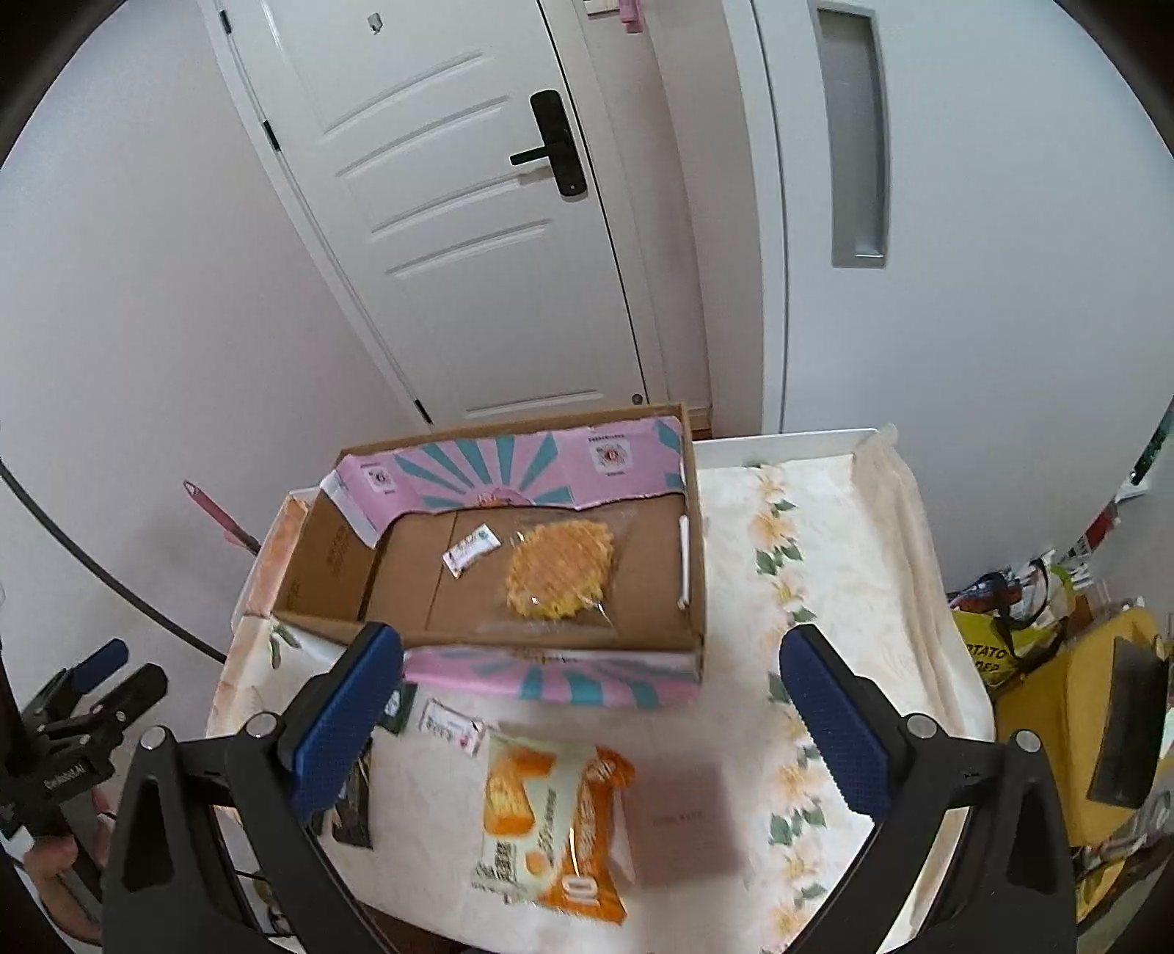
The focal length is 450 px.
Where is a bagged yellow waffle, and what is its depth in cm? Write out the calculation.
Location: (560, 569)
Endpoints: (508, 569), (613, 569)
Span in the image = 613 - 508 = 105 px
Physical span ~ 8.7 cm
Depth = focal length * physical span / span in the image = 450 * 8.7 / 105 = 37.3 cm
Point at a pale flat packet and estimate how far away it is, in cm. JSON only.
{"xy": [686, 825], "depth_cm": 21.8}
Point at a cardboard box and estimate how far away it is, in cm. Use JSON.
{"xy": [513, 638], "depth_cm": 23.9}
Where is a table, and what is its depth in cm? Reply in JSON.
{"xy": [829, 557], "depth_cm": 31.6}
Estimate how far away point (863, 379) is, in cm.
34.5
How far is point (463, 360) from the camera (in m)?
1.372
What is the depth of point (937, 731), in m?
0.055
